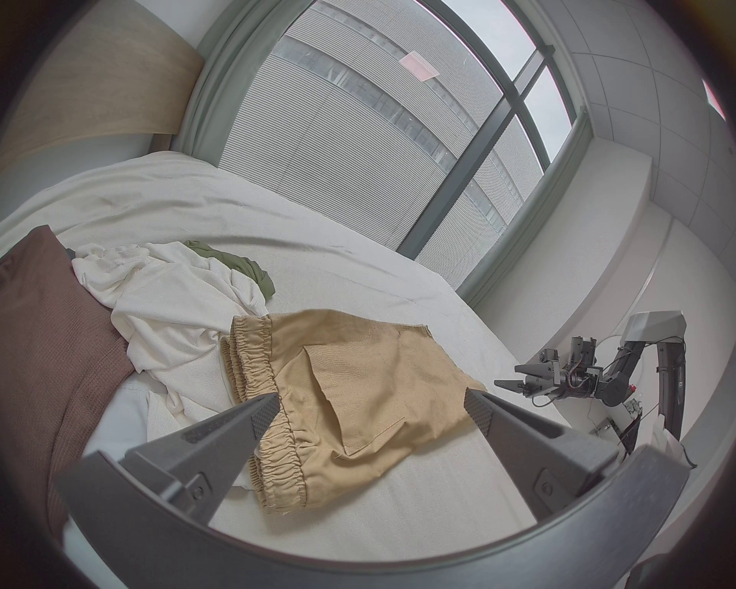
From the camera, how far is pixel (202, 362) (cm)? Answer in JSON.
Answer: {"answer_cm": 13.6}
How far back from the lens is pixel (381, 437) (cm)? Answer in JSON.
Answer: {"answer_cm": 18.7}
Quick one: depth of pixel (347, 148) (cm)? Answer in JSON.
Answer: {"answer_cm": 97.9}
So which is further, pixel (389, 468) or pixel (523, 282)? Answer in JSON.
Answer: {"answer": "pixel (523, 282)"}
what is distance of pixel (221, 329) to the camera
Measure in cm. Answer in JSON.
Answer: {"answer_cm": 16.1}
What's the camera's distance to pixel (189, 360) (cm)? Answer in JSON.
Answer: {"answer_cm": 12.8}
